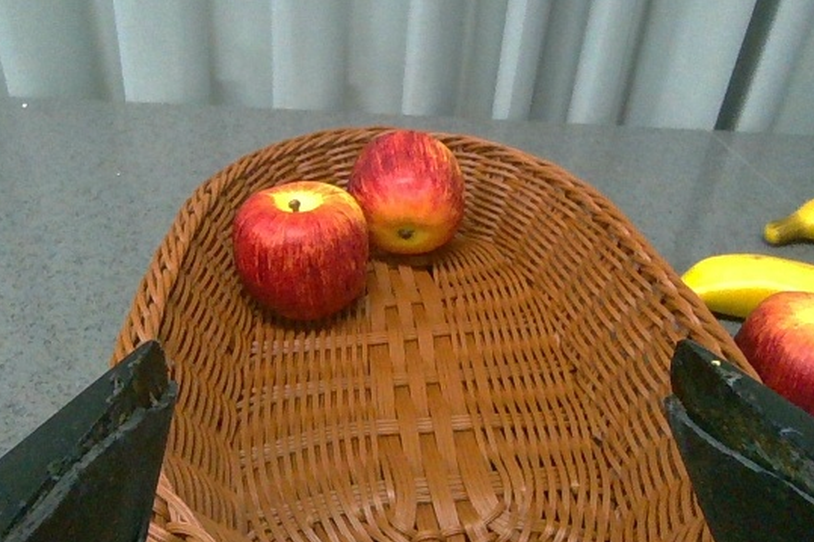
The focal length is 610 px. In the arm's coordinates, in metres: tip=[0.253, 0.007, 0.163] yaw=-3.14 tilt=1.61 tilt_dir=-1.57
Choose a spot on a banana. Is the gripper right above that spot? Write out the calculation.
Banana: at (733, 283)
Going straight down, the gripper lands: below the image
Error right in the image ≈ 0.216 m
Error up in the image ≈ 0.212 m
Image right, in the arm's axes = (cos(yaw), sin(yaw)) = (cos(-3.14), sin(-3.14)) = (-1.000, -0.002)
Image up, in the arm's axes = (-sin(yaw), cos(yaw)) = (0.002, -1.000)
Move = error right × image right + error up × image up = 0.216 × (-1.000, -0.002) + 0.212 × (0.002, -1.000) = (-0.216, -0.212) m
Target = tip + move = (0.253, 0.007) + (-0.216, -0.212) = (0.037, -0.205) m
Length of the move = √((-0.216)² + (-0.212)²) = 0.303 m
Lined up (within 0.02 m)? 0.303 ≥ 0.02, so no
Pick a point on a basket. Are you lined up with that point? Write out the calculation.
Basket: at (467, 424)
Going straight down, the gripper lands: below the image
Error right in the image ≈ 0.046 m
Error up in the image ≈ 0.116 m
Image right, in the arm's axes = (cos(yaw), sin(yaw)) = (cos(-3.14), sin(-3.14)) = (-1.000, -0.002)
Image up, in the arm's axes = (-sin(yaw), cos(yaw)) = (0.002, -1.000)
Move = error right × image right + error up × image up = 0.046 × (-1.000, -0.002) + 0.116 × (0.002, -1.000) = (-0.046, -0.116) m
Target = tip + move = (0.253, 0.007) + (-0.046, -0.116) = (0.207, -0.109) m
Length of the move = √((-0.046)² + (-0.116)²) = 0.125 m
Lined up (within 0.02 m)? 0.125 ≥ 0.02, so no
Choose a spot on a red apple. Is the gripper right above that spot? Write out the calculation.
Red apple: at (299, 240)
Going straight down, the gripper lands: below the image
Error right in the image ≈ -0.033 m
Error up in the image ≈ 0.174 m
Image right, in the arm's axes = (cos(yaw), sin(yaw)) = (cos(-3.14), sin(-3.14)) = (-1.000, -0.002)
Image up, in the arm's axes = (-sin(yaw), cos(yaw)) = (0.002, -1.000)
Move = error right × image right + error up × image up = -0.033 × (-1.000, -0.002) + 0.174 × (0.002, -1.000) = (0.033, -0.174) m
Target = tip + move = (0.253, 0.007) + (0.033, -0.174) = (0.286, -0.167) m
Length of the move = √(0.033² + (-0.174)²) = 0.177 m
Lined up (within 0.02 m)? 0.177 ≥ 0.02, so no
